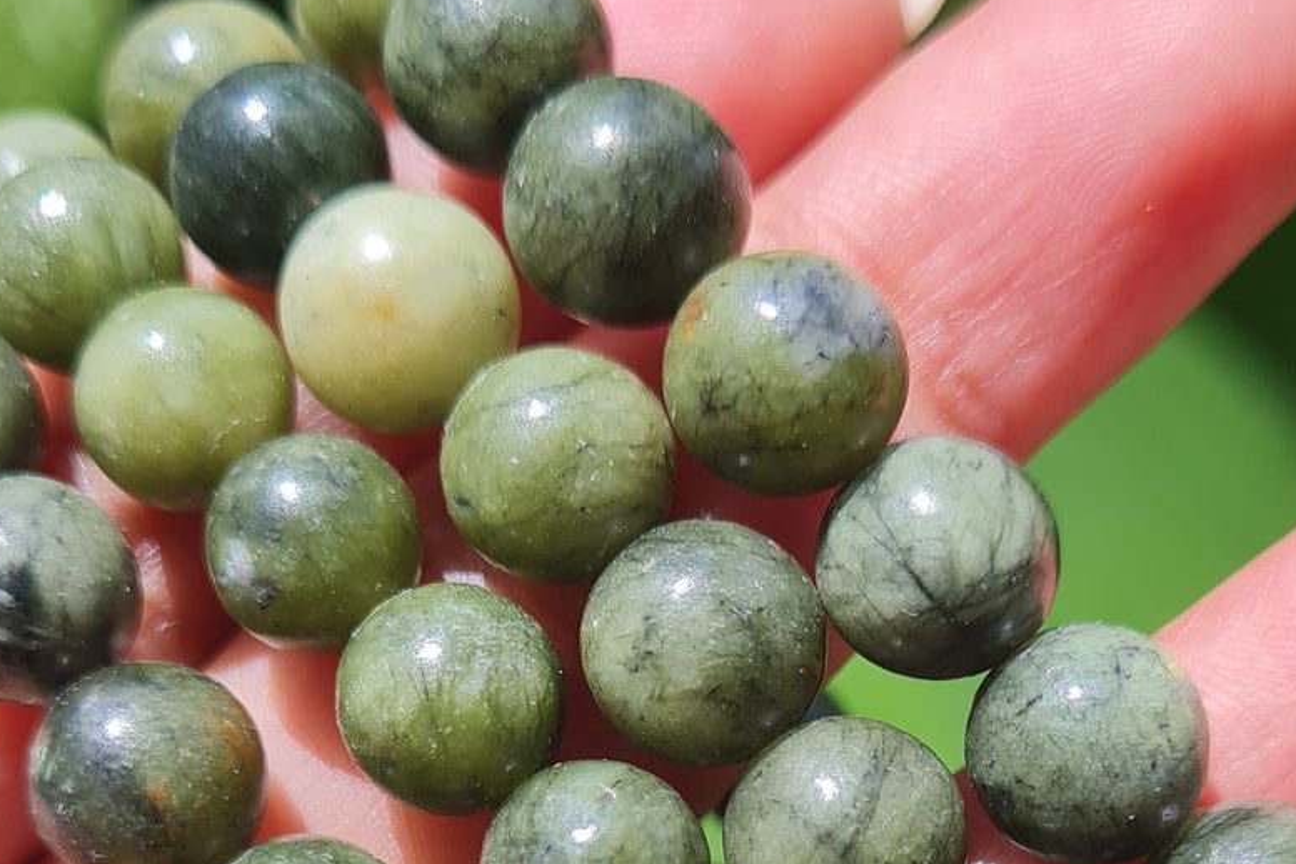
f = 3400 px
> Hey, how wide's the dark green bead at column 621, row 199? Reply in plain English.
Maybe 1.0 cm.
